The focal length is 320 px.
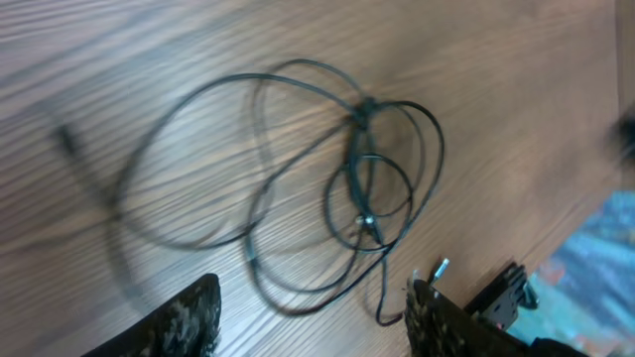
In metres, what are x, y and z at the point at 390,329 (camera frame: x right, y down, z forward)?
(0.093, 0.196, 0.416)

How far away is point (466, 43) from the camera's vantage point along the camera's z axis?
1.360 feet

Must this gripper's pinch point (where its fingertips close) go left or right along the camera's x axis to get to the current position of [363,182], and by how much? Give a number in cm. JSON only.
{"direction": "right", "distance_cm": 5.2}

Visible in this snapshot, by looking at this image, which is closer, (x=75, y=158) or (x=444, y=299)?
(x=444, y=299)

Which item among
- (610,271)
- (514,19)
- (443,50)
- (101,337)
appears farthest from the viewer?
(610,271)

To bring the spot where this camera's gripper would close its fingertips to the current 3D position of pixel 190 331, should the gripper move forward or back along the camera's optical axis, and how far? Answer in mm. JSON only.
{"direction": "back", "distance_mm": 22}

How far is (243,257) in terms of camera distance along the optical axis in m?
0.308

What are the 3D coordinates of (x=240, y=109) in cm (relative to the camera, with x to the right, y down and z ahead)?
(-7.0, -6.2, 28.8)

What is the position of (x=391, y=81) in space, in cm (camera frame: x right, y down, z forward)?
(8.2, -11.0, 36.5)

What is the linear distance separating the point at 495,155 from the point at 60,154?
51.1 cm

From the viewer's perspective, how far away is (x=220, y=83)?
0.277m

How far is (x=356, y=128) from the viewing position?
350 millimetres

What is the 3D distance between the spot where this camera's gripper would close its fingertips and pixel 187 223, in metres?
0.216

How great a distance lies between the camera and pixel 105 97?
23.9cm

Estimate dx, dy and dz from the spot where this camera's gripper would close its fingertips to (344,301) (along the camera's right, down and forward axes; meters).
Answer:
(0.031, 0.109, 0.279)

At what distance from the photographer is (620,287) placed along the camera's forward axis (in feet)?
2.722

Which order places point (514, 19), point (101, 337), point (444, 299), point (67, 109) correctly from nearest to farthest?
point (444, 299)
point (67, 109)
point (101, 337)
point (514, 19)

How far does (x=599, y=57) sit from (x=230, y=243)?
719 millimetres

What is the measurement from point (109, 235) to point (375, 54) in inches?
12.03

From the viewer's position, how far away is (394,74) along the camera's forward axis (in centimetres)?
36.5

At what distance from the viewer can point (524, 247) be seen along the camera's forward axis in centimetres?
54.8

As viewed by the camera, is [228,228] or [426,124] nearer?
[228,228]

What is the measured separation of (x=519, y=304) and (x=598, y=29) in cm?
50.6

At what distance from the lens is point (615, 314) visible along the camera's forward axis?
2.861ft

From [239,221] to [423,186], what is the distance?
236 millimetres

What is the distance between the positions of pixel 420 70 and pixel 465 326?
1.203 feet

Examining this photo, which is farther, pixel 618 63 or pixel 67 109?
pixel 618 63
